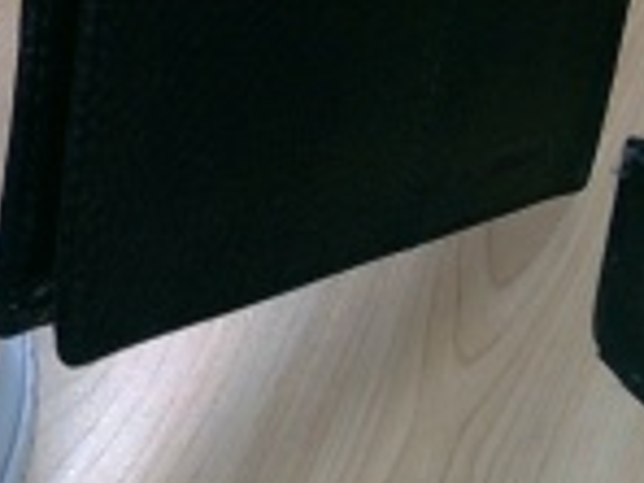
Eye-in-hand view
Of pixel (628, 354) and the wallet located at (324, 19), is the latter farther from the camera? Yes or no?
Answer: Yes
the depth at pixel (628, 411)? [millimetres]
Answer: Approximately 299 mm
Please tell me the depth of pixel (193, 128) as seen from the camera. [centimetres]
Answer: Approximately 13 cm
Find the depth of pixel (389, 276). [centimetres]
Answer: Approximately 30 cm
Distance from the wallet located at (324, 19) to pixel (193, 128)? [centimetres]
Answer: Approximately 3 cm
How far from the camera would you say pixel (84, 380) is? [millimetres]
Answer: Approximately 267 mm
